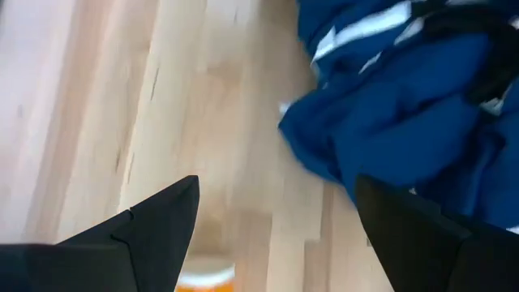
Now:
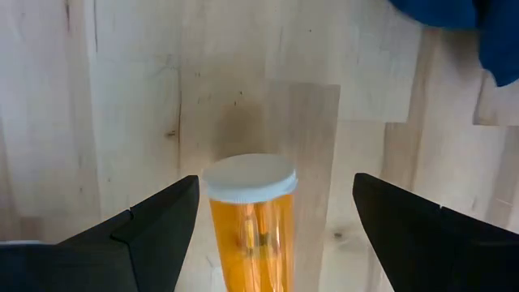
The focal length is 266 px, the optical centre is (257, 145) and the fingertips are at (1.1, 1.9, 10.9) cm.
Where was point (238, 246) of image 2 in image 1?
out of view
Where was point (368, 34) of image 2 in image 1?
[290, 182]
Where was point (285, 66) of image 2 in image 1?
[239, 197]
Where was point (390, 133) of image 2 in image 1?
[308, 247]
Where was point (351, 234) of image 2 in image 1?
out of view
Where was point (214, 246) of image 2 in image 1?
out of view
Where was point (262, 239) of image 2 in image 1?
out of view
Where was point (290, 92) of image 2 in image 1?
[240, 215]
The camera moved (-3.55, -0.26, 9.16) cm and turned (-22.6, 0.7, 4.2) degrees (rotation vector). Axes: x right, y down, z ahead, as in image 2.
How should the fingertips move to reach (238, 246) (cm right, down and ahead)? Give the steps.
In image 1: out of view, so can't triangulate
Estimated depth ≈ 12.1 cm
Right of the camera = (x − centre x) × depth ÷ focal length = (238 − 257) × 12.1 ÷ 266 = -0.9 cm
Down from the camera = (y − centre y) × depth ÷ focal length = (246 − 145) × 12.1 ÷ 266 = 4.6 cm
Offset = (right, down, depth) − fingertips = (-0.9, 4.6, 12.1) − (1.1, 1.9, 10.9) = (-2.0, 2.7, 1.2) cm
Between the fingers? no
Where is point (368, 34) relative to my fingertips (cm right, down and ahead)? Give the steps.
In image 1: (290, 182)
Lens distortion: small
Without the rotation = (290, 182) rotated by (22.6, -0.7, -4.2) degrees = (286, 73)
Parallax in x = 286 − 368 = -82 px
Pixels from centre = 286 − 257 = 29 px
Depth = (focal length × move right − pixels from centre × move ahead) ÷ parallax = (266 × (-3.55) − 29 × 9.16) ÷ (-82) = (-944.3 − 265.64) ÷ (-82) = -1209.94 ÷ (-82) = 14.8 cm
Right of the camera = (x − centre x) × depth ÷ focal length = (368 − 257) × 14.8 ÷ 266 = 6.2 cm
Down from the camera = (y − centre y) × depth ÷ focal length = (34 − 145) × 14.8 ÷ 266 = -6.2 cm
Offset = (right, down, depth) − fingertips = (6.2, -6.2, 14.8) − (1.1, 1.9, 10.9) = (5.1, -8.1, 3.9) cm
Between the fingers? no
